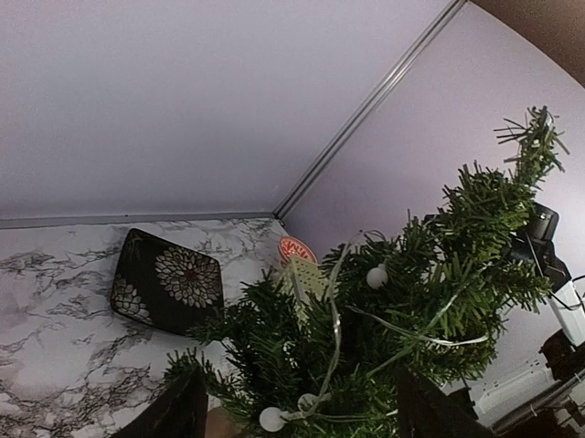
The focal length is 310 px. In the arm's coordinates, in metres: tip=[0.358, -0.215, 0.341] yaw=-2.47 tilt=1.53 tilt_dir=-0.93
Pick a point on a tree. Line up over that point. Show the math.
Tree: pixel (433, 318)
Going straight down, the gripper lands: below the image
Offset right in the image ≈ 0.072 m
Offset up in the image ≈ 0.052 m
Image right, in the arm's axes = (cos(yaw), sin(yaw)) = (cos(-2.47), sin(-2.47)) = (-0.783, -0.622)
Image up, in the arm's axes = (-sin(yaw), cos(yaw)) = (0.622, -0.783)
Move = offset right × image right + offset up × image up = 0.072 × (-0.783, -0.622) + 0.052 × (0.622, -0.783) = (-0.024, -0.085) m
New position = tip + move = (0.358, -0.215) + (-0.024, -0.085) = (0.334, -0.300) m
Length of the move = √((-0.024)² + (-0.085)²) = 0.088 m
Already lined up (within 0.02 m)? 0.088 ≥ 0.02, so no
